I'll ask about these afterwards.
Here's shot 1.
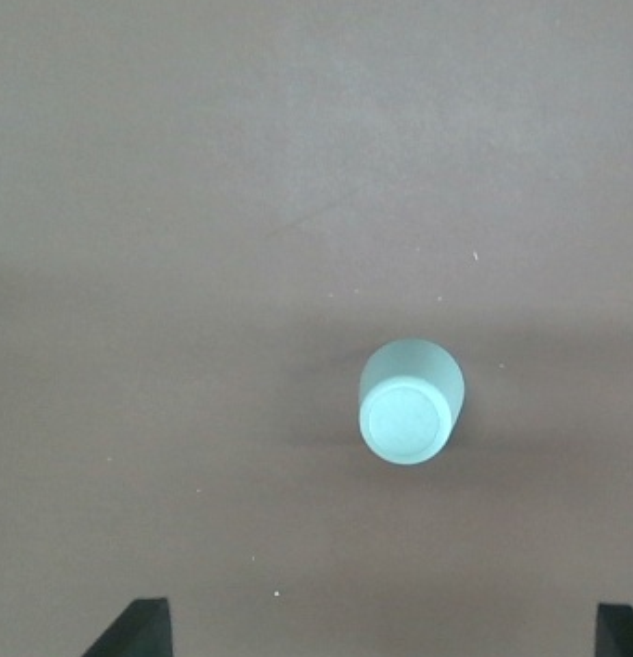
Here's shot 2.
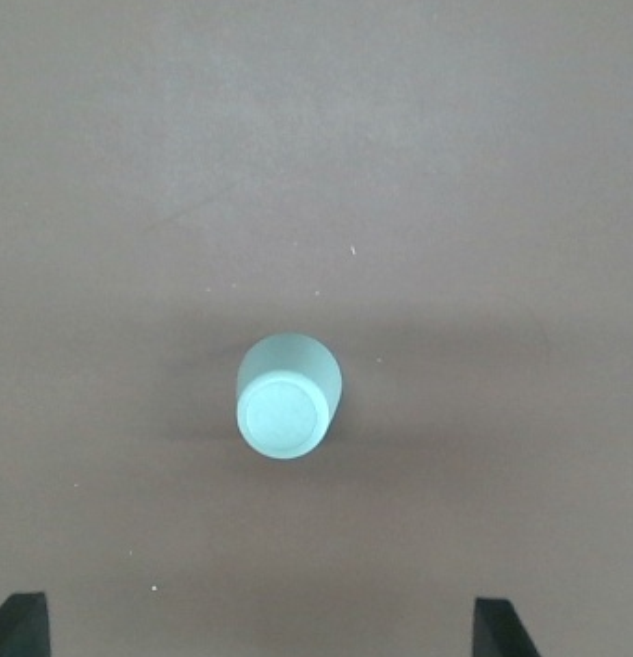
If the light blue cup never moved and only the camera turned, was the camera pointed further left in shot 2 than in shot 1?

no

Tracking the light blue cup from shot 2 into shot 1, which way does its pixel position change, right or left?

right

